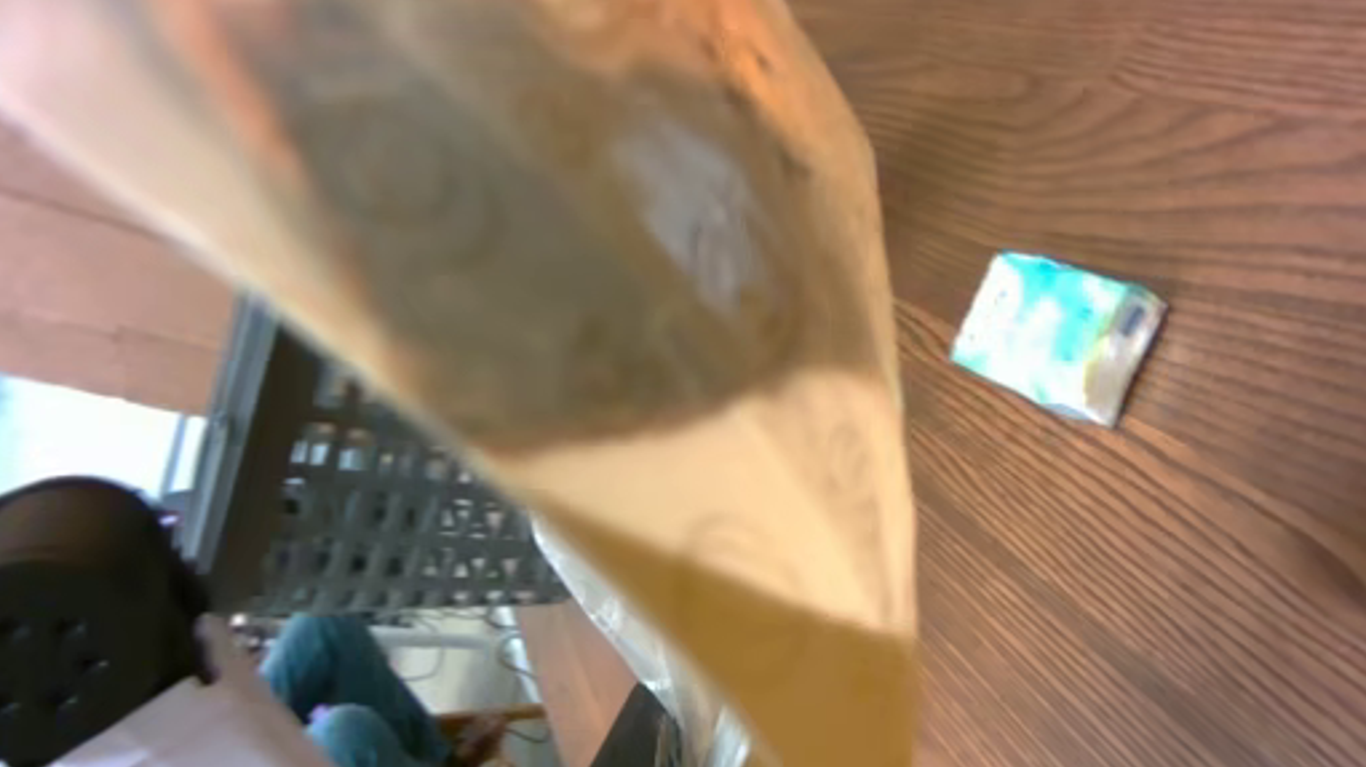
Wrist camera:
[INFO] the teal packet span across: 5.2 centimeters
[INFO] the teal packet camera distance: 33.7 centimeters
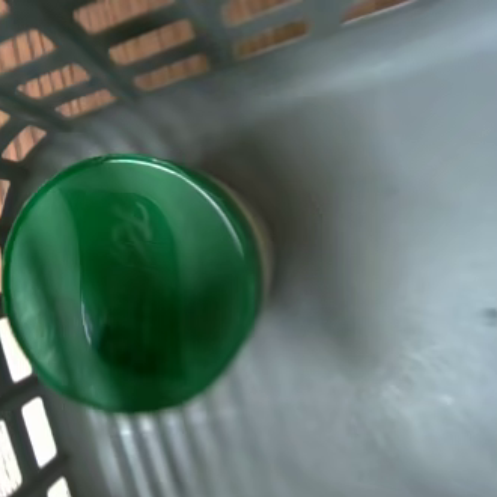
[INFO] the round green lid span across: 6.6 centimeters
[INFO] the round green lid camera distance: 11.9 centimeters
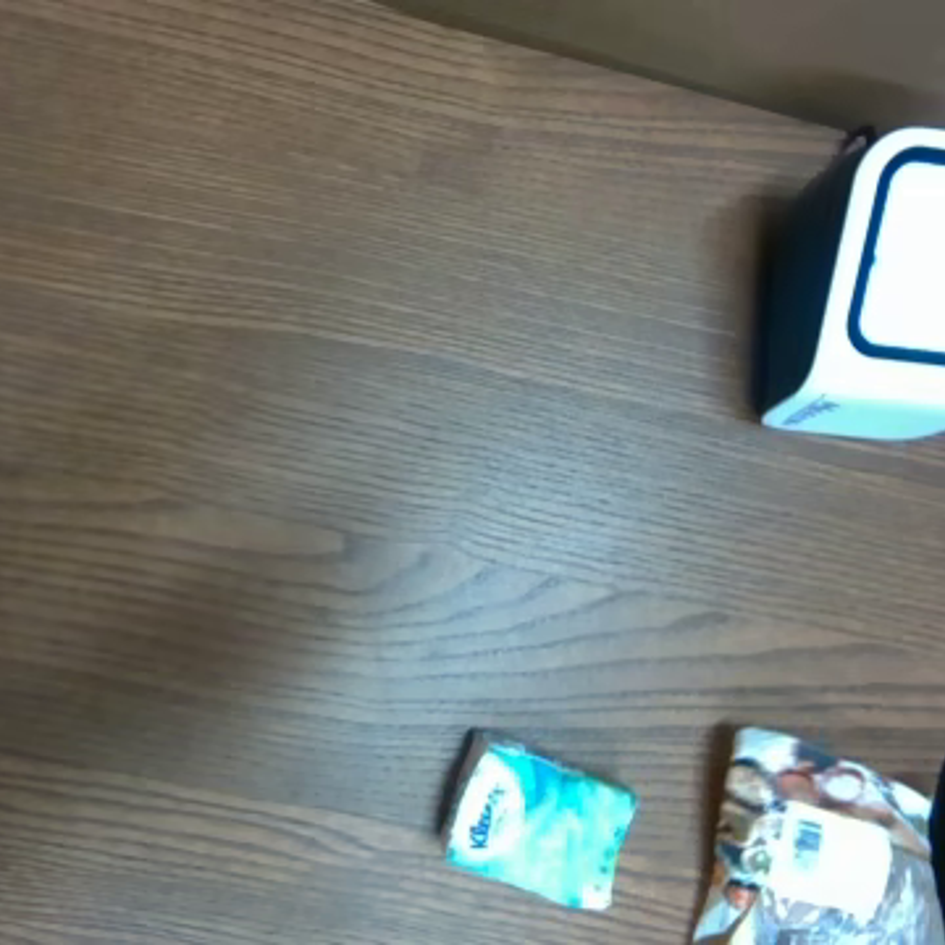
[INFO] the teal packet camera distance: 36.5 centimeters
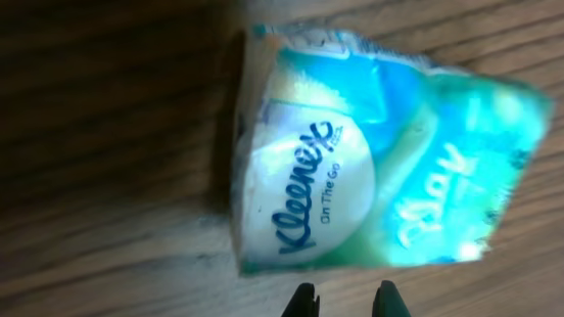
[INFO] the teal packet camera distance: 7.2 centimeters
